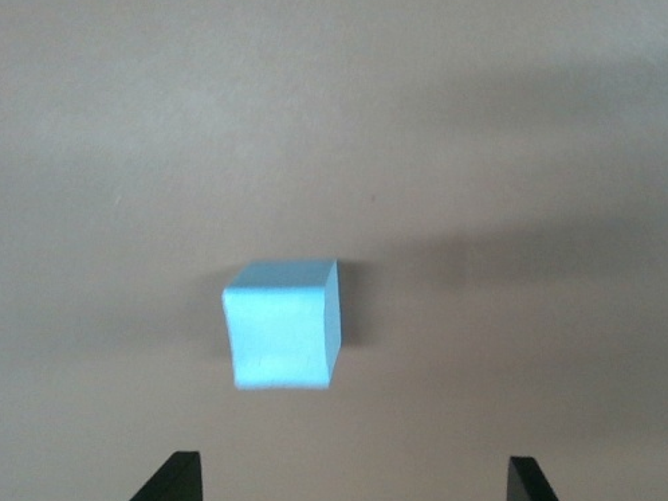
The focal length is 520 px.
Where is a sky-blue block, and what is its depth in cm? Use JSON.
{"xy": [281, 304], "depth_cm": 29.2}
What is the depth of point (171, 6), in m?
0.292
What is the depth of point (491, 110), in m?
0.307
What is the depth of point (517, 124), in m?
0.309
